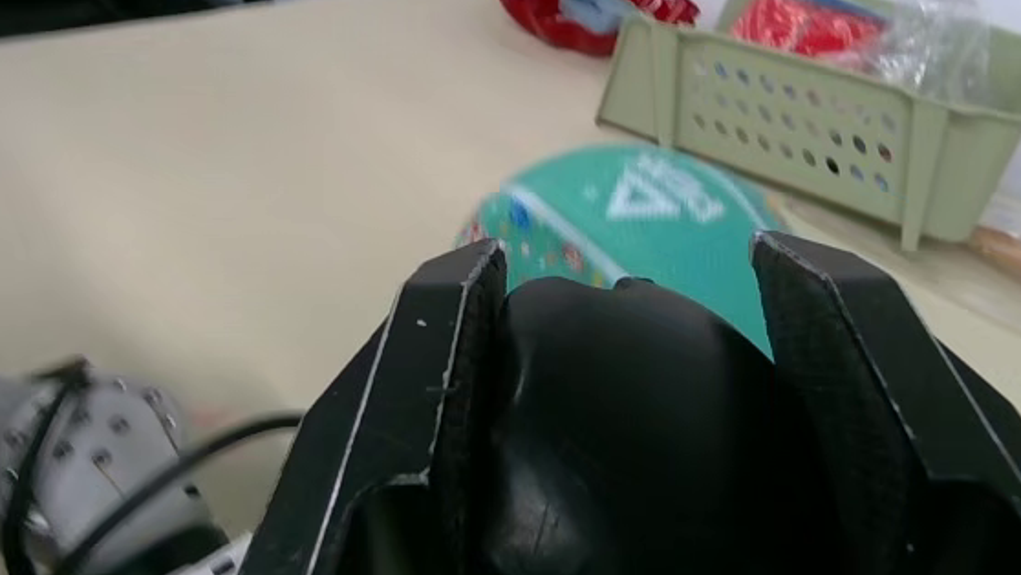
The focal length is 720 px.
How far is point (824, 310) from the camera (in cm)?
7.2
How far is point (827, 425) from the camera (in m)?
0.072
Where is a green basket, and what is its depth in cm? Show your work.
Position in the image: (906, 158)
Edges: (618, 45), (1010, 154)
Size in pixels = √((1010 - 618)² + (154 - 45)²) = 407 px
Real size ≈ 29.0 cm
Depth = focal length · real size / size in pixels = 720 · 29.0 / 407 = 51.3 cm
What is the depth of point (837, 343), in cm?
6.9
